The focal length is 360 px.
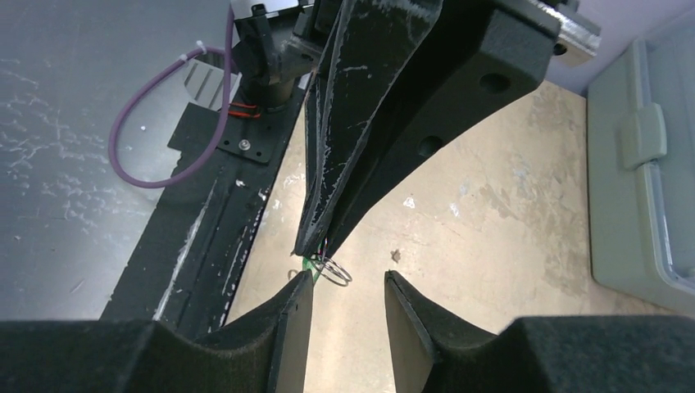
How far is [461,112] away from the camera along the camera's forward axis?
0.108m

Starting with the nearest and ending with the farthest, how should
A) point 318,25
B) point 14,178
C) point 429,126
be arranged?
point 429,126 < point 318,25 < point 14,178

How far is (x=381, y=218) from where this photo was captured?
47.0 cm

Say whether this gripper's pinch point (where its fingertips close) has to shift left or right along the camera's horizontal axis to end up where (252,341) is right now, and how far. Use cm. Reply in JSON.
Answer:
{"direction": "left", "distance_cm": 1.9}

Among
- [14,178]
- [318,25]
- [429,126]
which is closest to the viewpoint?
[429,126]

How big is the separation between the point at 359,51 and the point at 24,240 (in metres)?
0.413

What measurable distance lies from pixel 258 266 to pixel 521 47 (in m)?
0.369

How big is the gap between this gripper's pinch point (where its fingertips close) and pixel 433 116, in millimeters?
70

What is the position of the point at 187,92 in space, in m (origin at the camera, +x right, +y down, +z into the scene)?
(-0.209, -0.136, 0.442)

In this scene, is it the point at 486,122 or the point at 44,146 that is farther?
the point at 486,122

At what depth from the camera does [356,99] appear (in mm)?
110

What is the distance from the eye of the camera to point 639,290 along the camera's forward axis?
501mm

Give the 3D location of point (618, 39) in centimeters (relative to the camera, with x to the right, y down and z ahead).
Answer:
(45.0, -27.5, 59.9)

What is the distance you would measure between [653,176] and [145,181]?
648mm

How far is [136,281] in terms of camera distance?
35.9 centimetres

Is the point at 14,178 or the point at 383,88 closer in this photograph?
the point at 383,88

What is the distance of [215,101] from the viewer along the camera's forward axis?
0.449m

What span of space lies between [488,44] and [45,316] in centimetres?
43.4

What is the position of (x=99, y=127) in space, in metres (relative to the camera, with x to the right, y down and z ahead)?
(-0.288, -0.084, 0.398)

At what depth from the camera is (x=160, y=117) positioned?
422 millimetres

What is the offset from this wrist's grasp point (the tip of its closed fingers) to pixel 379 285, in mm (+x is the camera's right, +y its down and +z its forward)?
(32, 78, 291)

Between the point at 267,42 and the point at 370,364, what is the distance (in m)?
0.359

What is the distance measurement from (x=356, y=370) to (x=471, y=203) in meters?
0.280

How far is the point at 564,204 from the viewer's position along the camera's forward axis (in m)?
0.572

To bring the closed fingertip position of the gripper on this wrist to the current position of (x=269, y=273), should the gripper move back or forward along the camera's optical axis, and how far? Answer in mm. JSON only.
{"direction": "forward", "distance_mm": 258}

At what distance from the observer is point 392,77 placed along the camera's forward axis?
0.101m

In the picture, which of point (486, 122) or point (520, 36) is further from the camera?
point (486, 122)
